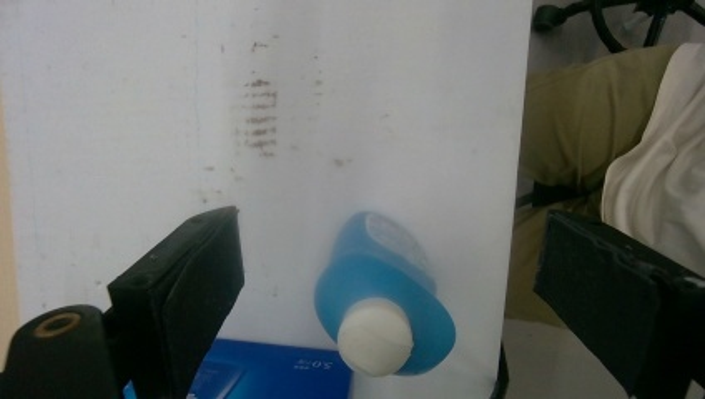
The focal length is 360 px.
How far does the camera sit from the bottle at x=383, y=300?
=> 16.6 centimeters
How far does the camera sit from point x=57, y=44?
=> 34.8 centimeters
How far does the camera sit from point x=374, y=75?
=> 32.8 centimeters
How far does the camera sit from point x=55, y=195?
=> 36.7 centimeters
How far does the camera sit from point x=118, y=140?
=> 35.4 centimeters
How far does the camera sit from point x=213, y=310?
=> 8.3 centimeters
